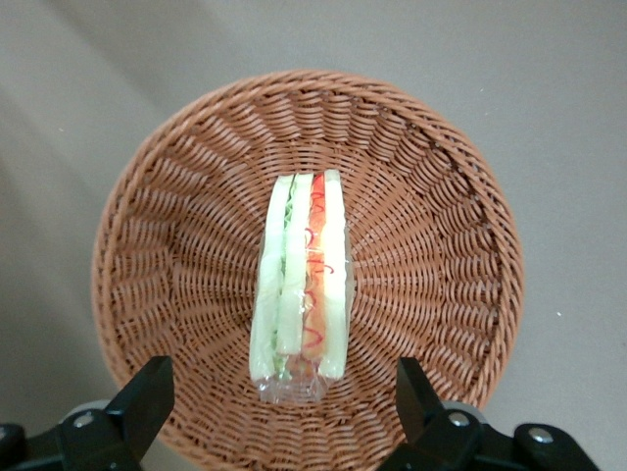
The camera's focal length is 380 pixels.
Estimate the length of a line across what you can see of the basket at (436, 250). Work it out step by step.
True span: about 29.1 cm
Edges: (93, 270), (522, 270)
Apparent span = 522 - 93 = 429 px
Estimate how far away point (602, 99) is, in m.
0.30
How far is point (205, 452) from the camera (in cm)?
26.6
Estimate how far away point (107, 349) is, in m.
0.26
